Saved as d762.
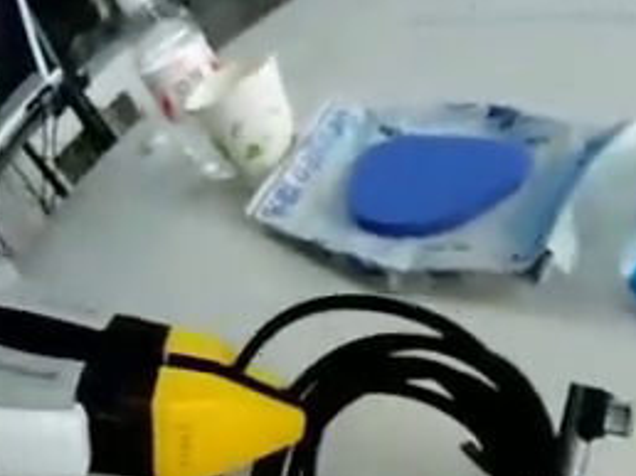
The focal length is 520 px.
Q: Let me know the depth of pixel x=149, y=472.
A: Maybe 0.122m.
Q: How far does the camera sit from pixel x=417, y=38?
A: I'd estimate 0.453m.
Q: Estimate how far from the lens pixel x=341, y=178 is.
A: About 0.321m from the camera.
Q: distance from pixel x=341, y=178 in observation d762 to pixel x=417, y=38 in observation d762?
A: Around 0.210m.
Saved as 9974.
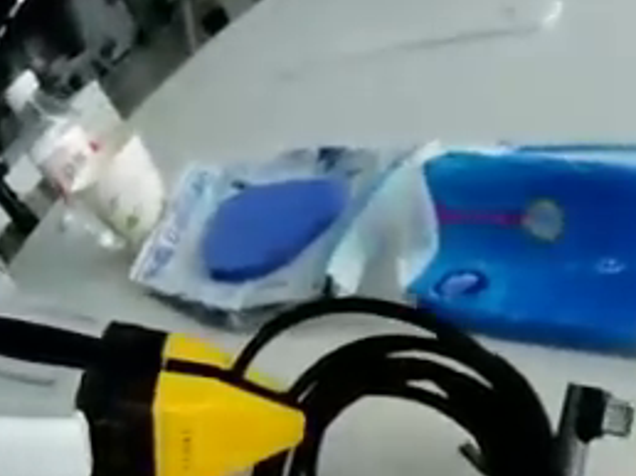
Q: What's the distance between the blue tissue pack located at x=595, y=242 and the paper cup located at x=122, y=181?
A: Roughly 0.314m.
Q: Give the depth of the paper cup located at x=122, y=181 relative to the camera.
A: Somewhere near 0.361m.
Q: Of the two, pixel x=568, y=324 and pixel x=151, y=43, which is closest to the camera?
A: Pixel x=568, y=324 is in front.
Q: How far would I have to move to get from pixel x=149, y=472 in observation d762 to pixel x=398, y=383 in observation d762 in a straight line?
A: Around 0.078m, point to point.
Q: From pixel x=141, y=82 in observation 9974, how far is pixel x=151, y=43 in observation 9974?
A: They're about 0.504m apart.
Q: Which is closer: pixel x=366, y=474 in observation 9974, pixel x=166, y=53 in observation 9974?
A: Pixel x=366, y=474 in observation 9974 is in front.
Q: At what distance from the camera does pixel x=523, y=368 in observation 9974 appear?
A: I'd say 0.168m.
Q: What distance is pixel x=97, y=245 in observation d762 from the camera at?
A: Around 0.499m.
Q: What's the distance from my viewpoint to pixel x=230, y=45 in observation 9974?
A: It's about 0.836m away.
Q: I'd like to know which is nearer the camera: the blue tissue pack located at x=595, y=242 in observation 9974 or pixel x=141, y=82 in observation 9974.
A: I'd say the blue tissue pack located at x=595, y=242 in observation 9974.
